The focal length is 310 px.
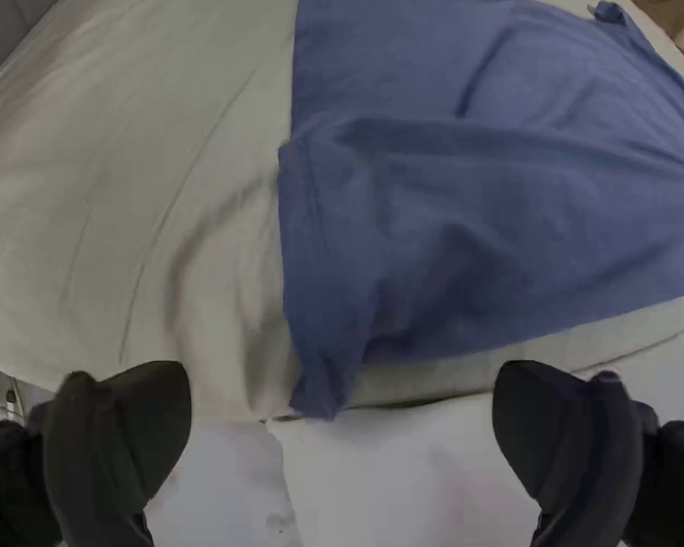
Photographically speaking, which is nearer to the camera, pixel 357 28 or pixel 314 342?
pixel 314 342

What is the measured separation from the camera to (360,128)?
169 millimetres

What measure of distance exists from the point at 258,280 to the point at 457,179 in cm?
12.4

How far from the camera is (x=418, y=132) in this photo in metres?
0.17

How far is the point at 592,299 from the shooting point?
151mm

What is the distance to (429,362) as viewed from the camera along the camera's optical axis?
0.463ft

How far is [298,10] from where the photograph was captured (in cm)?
20.0

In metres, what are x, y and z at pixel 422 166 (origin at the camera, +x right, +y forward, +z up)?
(0.047, 0.170, 0.061)

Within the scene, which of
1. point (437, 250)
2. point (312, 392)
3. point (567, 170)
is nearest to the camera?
point (312, 392)

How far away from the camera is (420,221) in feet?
0.50

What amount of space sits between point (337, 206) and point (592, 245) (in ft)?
0.55

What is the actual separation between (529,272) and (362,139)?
0.12 metres

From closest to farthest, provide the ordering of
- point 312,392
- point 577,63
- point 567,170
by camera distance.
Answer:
point 312,392 < point 567,170 < point 577,63

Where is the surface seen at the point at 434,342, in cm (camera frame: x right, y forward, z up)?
(4.3, 14.2, -3.3)

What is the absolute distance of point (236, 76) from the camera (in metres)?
0.17

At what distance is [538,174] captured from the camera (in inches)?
6.85

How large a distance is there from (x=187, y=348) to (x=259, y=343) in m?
0.03

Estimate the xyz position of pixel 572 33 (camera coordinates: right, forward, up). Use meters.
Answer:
(0.283, 0.227, 0.273)

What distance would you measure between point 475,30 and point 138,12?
354 millimetres

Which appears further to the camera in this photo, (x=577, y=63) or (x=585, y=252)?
(x=577, y=63)

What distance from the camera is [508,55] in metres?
0.20

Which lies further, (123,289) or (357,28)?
(357,28)

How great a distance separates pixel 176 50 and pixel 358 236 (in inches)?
8.41
